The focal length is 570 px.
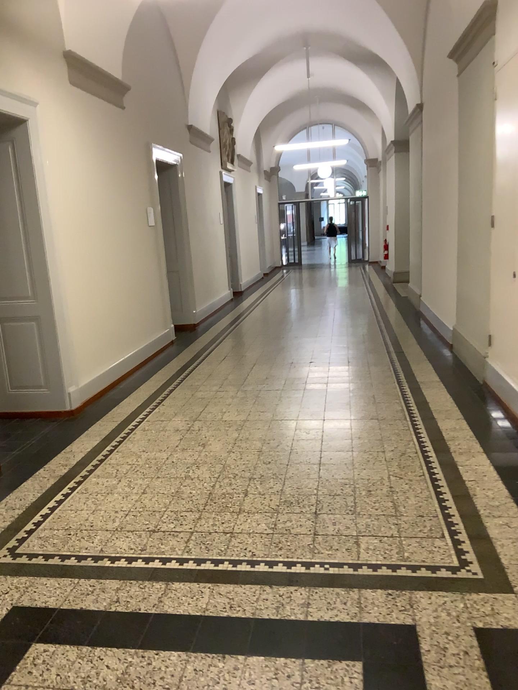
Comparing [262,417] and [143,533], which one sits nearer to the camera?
[143,533]

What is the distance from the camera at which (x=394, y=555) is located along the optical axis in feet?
8.35

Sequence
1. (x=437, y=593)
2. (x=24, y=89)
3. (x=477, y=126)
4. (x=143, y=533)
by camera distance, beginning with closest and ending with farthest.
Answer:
(x=437, y=593) < (x=143, y=533) < (x=24, y=89) < (x=477, y=126)

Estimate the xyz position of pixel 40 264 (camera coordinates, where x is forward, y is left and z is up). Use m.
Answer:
(4.52, 1.73, 0.62)

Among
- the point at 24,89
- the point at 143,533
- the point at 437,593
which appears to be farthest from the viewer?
the point at 24,89

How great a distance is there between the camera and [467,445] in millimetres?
3650

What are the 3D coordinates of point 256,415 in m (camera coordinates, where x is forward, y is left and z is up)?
(4.49, 0.03, -0.57)

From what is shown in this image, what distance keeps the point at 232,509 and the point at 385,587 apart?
0.97 meters

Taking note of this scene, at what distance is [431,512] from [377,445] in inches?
35.7

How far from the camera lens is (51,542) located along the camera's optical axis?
2814 millimetres

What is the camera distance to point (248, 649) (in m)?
2.02

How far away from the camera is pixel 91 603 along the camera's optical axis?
232 centimetres

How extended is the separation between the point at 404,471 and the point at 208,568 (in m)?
1.38

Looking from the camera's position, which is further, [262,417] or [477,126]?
[477,126]

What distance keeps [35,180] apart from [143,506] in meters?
2.75

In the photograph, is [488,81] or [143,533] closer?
[143,533]

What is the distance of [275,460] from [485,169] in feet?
9.48

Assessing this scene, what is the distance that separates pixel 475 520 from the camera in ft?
9.14

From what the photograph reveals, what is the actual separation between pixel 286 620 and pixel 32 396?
3344mm

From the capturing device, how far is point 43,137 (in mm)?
4566

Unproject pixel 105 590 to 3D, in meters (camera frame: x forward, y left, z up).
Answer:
(2.40, 0.65, -1.04)

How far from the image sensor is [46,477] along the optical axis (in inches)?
141

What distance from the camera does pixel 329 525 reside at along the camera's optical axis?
9.26ft
